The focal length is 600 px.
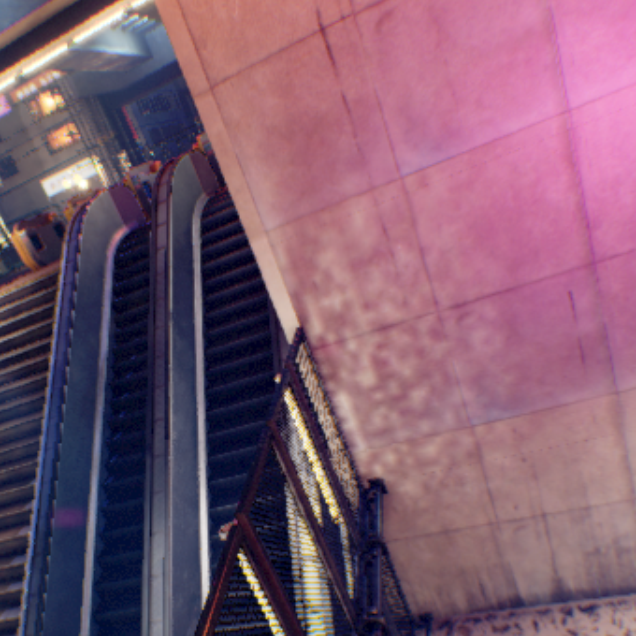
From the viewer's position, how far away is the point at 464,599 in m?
8.37

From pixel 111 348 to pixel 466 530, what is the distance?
6.89m

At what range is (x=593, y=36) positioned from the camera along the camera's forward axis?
6.17 metres

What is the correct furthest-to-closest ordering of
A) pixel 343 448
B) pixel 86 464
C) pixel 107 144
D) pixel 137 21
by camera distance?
pixel 107 144, pixel 137 21, pixel 86 464, pixel 343 448

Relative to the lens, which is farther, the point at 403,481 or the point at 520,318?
the point at 403,481

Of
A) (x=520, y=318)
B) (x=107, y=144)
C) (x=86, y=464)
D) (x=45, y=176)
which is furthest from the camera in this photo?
(x=45, y=176)

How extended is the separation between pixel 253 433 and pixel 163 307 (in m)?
2.48

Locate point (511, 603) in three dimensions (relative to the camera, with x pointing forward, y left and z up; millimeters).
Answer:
(8319, -2660, -3997)

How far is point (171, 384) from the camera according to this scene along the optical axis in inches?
334

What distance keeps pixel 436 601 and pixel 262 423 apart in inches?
141

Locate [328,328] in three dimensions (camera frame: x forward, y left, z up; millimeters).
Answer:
(7208, -79, -167)

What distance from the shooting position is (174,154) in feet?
213

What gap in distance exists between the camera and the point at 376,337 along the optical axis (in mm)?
7204

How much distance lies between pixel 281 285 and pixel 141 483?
14.1 feet

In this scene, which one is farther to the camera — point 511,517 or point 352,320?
point 511,517

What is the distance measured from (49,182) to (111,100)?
55.2 feet

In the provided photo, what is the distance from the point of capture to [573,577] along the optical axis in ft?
26.5

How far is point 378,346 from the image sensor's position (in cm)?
724

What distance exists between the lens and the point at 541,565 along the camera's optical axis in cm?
807

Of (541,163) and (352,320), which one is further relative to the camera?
(352,320)

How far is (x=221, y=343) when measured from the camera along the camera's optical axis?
10.1m

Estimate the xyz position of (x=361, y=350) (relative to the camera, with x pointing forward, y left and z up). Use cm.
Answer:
(727, -47, -43)

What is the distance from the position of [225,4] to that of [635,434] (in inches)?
249
